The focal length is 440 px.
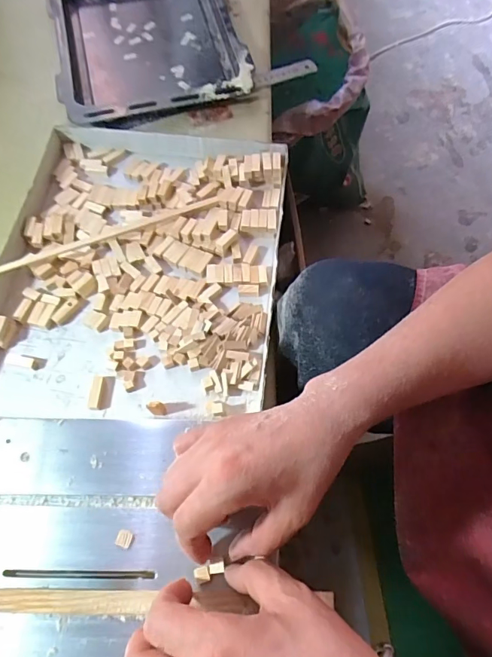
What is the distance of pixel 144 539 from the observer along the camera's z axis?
1.037 ft

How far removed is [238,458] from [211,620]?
3.47 inches

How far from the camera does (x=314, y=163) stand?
1.32 m

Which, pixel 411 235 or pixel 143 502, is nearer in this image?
pixel 143 502

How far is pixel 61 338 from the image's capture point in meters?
0.51

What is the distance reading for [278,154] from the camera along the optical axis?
0.60 m

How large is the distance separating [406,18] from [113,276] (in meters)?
2.25

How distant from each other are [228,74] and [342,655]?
0.75m

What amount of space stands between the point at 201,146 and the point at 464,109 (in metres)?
1.56

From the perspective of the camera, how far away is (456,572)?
0.35 m

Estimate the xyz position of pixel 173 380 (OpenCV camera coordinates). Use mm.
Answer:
(-77, 58, 477)

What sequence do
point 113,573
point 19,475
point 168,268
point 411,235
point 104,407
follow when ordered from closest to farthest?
point 113,573, point 19,475, point 104,407, point 168,268, point 411,235

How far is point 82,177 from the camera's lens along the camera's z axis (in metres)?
0.61

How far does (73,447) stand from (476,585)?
35.0cm

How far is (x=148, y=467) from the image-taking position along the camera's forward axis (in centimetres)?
34.2

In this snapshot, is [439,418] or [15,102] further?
[15,102]

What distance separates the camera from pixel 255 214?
567mm

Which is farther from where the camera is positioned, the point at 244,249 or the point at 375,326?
the point at 244,249

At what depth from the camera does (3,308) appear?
1.677ft

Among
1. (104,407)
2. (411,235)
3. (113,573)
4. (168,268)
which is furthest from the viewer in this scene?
(411,235)

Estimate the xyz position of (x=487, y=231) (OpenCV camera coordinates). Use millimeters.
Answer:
(820, -323, 1491)

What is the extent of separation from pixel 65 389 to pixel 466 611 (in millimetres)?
432

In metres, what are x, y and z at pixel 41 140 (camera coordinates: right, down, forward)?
(-0.278, -0.253, 0.654)
